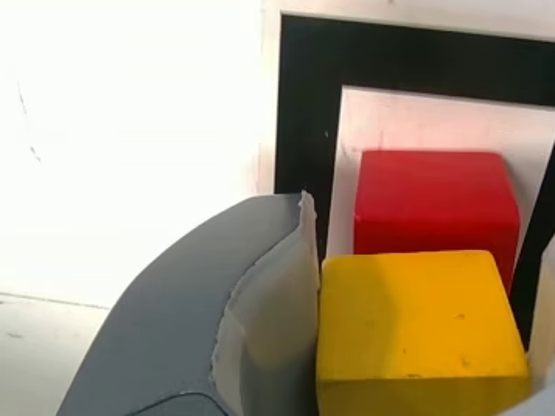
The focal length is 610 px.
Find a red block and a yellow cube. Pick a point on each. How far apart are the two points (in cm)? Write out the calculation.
Red block: pixel (425, 201), depth ≈ 15.3 cm
Yellow cube: pixel (420, 356), depth ≈ 11.3 cm
Offset across the image ≈ 3.4 cm
Depth offset = 15.3 - 11.3 = 4.0 cm
Distance = sqrt(offset across the image^2 + depth offset^2) = sqrt(3.4^2 + 4.0^2) = 5.2 cm
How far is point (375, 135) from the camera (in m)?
0.176
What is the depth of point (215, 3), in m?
0.161
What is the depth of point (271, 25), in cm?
16.2
